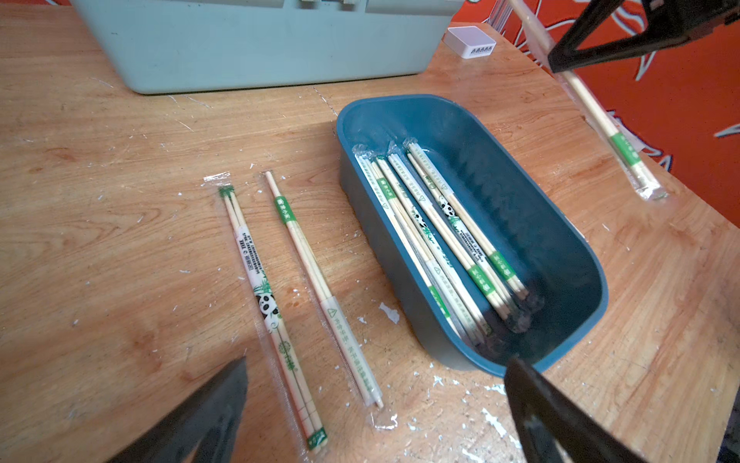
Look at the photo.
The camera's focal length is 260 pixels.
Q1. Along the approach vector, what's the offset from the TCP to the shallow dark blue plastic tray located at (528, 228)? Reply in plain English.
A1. Roughly 0.165 m ahead of the tips.

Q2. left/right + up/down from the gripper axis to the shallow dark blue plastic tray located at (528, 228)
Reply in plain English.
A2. The alignment correction needed for the shallow dark blue plastic tray located at (528, 228) in the gripper's frame is 0.154 m right and 0.032 m down.

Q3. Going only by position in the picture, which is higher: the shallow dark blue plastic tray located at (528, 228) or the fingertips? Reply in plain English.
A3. The shallow dark blue plastic tray located at (528, 228) is higher in the picture.

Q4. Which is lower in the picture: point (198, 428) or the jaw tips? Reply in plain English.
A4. In the picture, point (198, 428) appears lower than the jaw tips.

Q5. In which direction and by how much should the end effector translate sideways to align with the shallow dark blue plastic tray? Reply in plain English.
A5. Roughly 0.154 m right for the shallow dark blue plastic tray.

